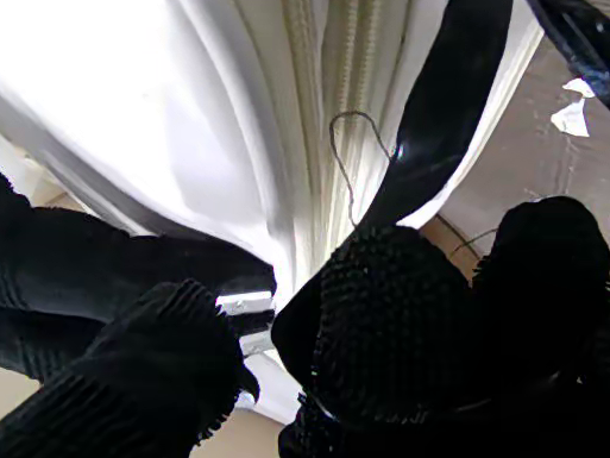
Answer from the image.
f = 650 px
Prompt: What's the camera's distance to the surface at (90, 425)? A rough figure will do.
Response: about 9 cm

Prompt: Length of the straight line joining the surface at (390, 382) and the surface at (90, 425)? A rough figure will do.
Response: about 4 cm

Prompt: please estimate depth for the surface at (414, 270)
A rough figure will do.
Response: about 10 cm

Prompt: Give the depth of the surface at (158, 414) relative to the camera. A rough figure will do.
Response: about 10 cm

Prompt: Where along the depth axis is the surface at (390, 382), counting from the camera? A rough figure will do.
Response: about 9 cm

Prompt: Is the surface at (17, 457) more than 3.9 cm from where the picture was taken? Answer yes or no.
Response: yes

